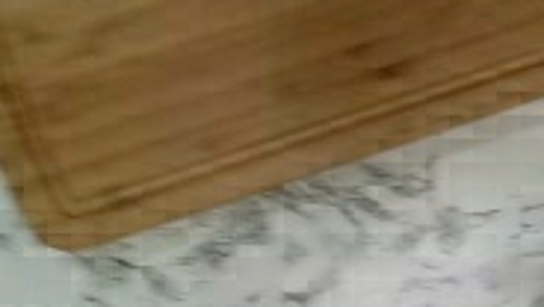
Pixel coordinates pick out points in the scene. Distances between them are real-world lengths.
**Question:** Give me the direct distance from the point at (x=16, y=299) to the point at (x=388, y=107).
**Answer:** 208 millimetres

**Question:** I want to know how far the point at (x=16, y=299) is from the camera.
**Answer:** 484 millimetres

**Question:** How far is the point at (x=294, y=140) to the point at (x=196, y=157)?
**Answer:** 49 millimetres

**Question:** What's the z-distance of the point at (x=196, y=157) from the camera?
**Answer:** 468 millimetres

**Question:** Could you tell me how far apart the point at (x=99, y=28) and the point at (x=214, y=214) really are?
**Answer:** 110 millimetres

**Question:** How far off is the point at (x=388, y=107) from whoever took this picture?
**Answer:** 458 millimetres

